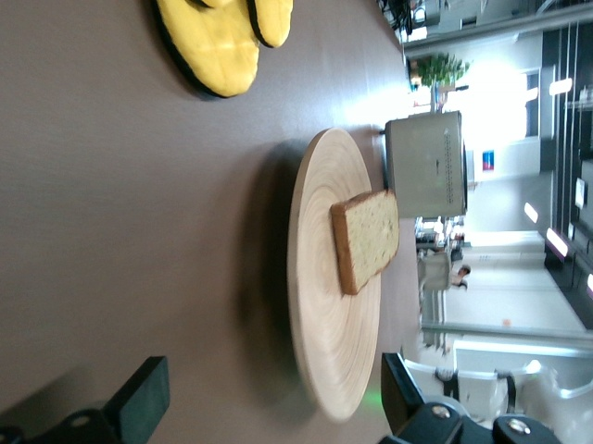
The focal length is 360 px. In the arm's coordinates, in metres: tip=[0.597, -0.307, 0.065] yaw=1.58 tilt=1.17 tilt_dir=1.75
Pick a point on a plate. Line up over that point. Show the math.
Plate: at (324, 314)
Going straight down, the gripper lands at: (160, 347)
Gap right in the picture ≈ 0.185 m
Gap up in the picture ≈ -0.012 m (as if seen from straight overhead; perspective puts the point's pixel above the landing spot)
Picture right, in the arm's axes = (cos(yaw), sin(yaw)) = (cos(1.58), sin(1.58)) = (-0.009, 1.000)
Picture up, in the arm's axes = (-sin(yaw), cos(yaw)) = (-1.000, -0.009)
Move = gap right * picture right + gap up * picture up = 0.185 * (-0.009, 1.000) + (-0.012) * (-1.000, -0.009) = (0.010, 0.185) m
Target = tip + move = (0.597, -0.307) + (0.010, 0.185) = (0.607, -0.122) m
Distance to move = sqrt(0.010^2 + 0.185^2) = 0.185 m
Already lined up (within 0.02 m)? 0.185 >= 0.02, so no
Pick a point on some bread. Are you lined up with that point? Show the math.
Bread: at (370, 239)
Going straight down, the gripper lands at: (160, 347)
Gap right in the picture ≈ 0.288 m
Gap up in the picture ≈ 0.063 m
Picture right, in the arm's axes = (cos(yaw), sin(yaw)) = (cos(1.58), sin(1.58)) = (-0.009, 1.000)
Picture up, in the arm's axes = (-sin(yaw), cos(yaw)) = (-1.000, -0.009)
Move = gap right * picture right + gap up * picture up = 0.288 * (-0.009, 1.000) + 0.063 * (-1.000, -0.009) = (-0.066, 0.287) m
Target = tip + move = (0.597, -0.307) + (-0.066, 0.287) = (0.531, -0.020) m
Distance to move = sqrt((-0.066)^2 + 0.287^2) = 0.294 m
Lined up (within 0.02 m)? 0.294 >= 0.02, so no
